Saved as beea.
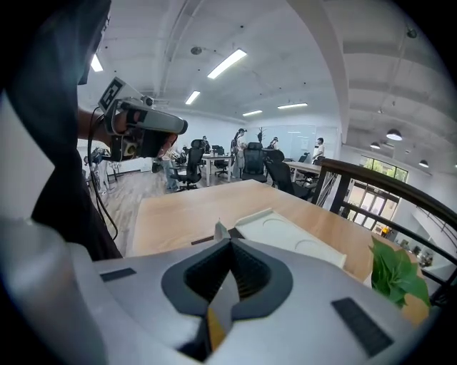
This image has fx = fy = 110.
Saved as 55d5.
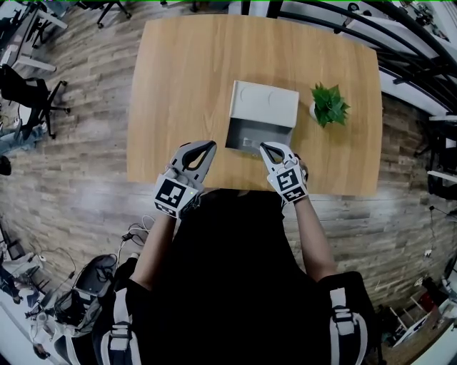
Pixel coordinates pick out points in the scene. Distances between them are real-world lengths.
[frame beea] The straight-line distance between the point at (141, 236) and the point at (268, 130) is 6.38m.
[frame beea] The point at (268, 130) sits 5.26m from the camera.
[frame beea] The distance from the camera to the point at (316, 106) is 3.31m.
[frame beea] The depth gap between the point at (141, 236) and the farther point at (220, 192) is 0.37m.
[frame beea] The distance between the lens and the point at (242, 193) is 0.65m.
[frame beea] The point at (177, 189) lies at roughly 2.57m from the camera.
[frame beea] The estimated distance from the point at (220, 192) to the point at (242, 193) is 0.13m.
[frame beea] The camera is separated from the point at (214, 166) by 4.69m.
